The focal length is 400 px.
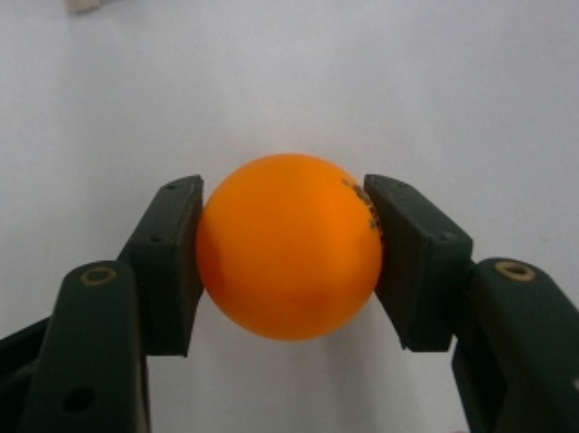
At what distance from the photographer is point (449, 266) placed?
0.249ft

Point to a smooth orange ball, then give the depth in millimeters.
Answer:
(289, 259), 79 millimeters

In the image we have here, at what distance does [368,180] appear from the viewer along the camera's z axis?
0.344 feet

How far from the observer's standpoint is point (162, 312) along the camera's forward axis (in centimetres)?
7.4

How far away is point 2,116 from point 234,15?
8.4cm

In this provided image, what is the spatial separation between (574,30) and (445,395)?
0.404ft

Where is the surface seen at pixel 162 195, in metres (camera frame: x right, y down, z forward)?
(-0.030, -0.005, 0.091)

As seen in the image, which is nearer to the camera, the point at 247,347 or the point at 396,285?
the point at 396,285

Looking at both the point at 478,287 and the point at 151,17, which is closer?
the point at 478,287

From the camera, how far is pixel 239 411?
0.116 meters

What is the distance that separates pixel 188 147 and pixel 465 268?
8.7 cm

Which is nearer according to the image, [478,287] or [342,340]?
[478,287]

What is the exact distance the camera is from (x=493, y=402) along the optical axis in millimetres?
66

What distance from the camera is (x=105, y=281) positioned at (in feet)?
0.216

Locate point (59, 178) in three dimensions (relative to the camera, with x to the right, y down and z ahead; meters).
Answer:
(-0.074, -0.012, 0.122)

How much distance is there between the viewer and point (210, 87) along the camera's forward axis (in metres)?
0.129

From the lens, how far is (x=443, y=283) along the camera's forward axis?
0.077 metres

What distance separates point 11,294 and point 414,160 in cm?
13.2
